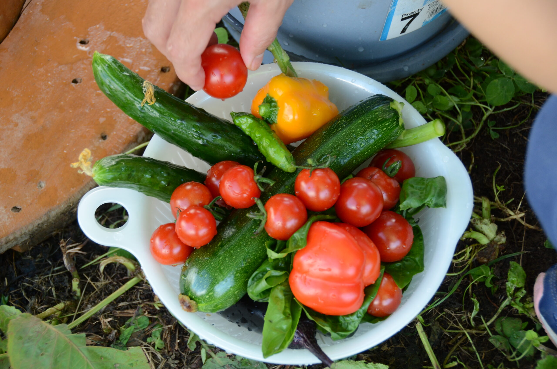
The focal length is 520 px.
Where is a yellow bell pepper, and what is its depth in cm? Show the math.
Pixel: (293, 107)
Opposite edges: (252, 102), (338, 111)
Apparent size = sqrt((338 - 252)^2 + (111 - 102)^2) = 86 px
Real size ≈ 6.3 cm
Distance = focal length * real size / apparent size = 520 * 6.3 / 86 = 38.1 cm
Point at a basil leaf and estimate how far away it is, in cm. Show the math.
Pixel: (344, 320)
Opposite edges: (321, 330), (382, 278)
Apparent size = sqrt((382 - 321)^2 + (330 - 278)^2) = 80 px
Real size ≈ 5.0 cm
Distance = focal length * real size / apparent size = 520 * 5.0 / 80 = 32.5 cm
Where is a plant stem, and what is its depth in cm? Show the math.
Pixel: (106, 301)
Opposite edges: (68, 327), (140, 277)
Apparent size = sqrt((140 - 68)^2 + (327 - 277)^2) = 88 px
Real size ≈ 7.5 cm
Distance = focal length * real size / apparent size = 520 * 7.5 / 88 = 44.3 cm
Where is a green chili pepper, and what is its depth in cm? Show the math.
Pixel: (265, 140)
Opposite edges: (233, 112), (294, 170)
Apparent size = sqrt((294 - 233)^2 + (170 - 112)^2) = 84 px
Real size ≈ 5.8 cm
Distance = focal length * real size / apparent size = 520 * 5.8 / 84 = 35.9 cm
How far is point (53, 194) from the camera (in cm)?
43.2
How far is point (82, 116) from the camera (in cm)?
45.0
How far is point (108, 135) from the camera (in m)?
0.446
